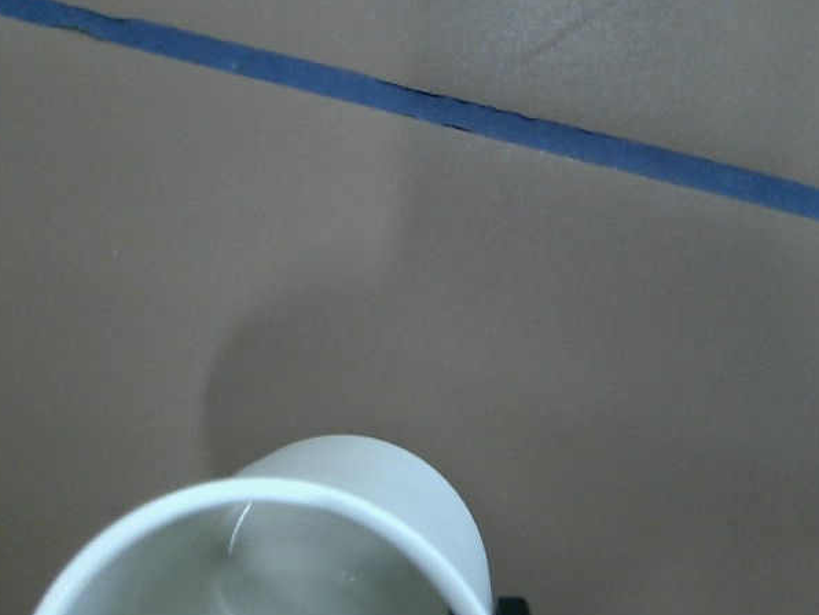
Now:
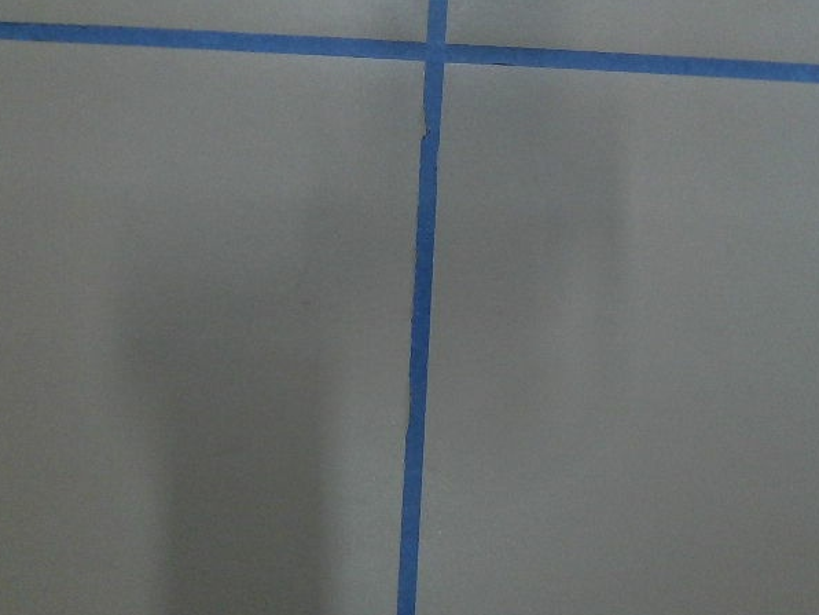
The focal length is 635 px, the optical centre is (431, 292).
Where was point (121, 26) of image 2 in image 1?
[592, 131]
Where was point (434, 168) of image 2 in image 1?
out of view
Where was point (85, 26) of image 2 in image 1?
[533, 120]
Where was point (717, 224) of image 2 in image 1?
out of view
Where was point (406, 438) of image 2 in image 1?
out of view
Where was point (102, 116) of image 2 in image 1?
[529, 270]
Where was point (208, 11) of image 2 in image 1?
[742, 134]
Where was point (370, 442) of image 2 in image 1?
out of view
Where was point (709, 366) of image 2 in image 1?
out of view
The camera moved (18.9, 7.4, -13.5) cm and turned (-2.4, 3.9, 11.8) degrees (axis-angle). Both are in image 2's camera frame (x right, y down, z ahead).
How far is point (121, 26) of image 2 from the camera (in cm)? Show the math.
In image 1: (592, 131)
Lens distortion: small
Corrected for the turn = (592, 131) rotated by (2.4, -3.9, -11.8) degrees = (510, 80)
Parallax in x = 510 - 121 = 389 px
Pixels from centre = 510 - 431 = 79 px
Depth = (focal length × move right - pixels from centre × move ahead) / parallax = (635 × 18.9 - 79 × (-13.5)) / 389 = (12001.5 - (-1066.5)) / 389 = 13068 / 389 = 33.6 cm
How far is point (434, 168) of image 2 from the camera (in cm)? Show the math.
In image 1: out of view, so can't triangulate
Depth ≈ 34.1 cm
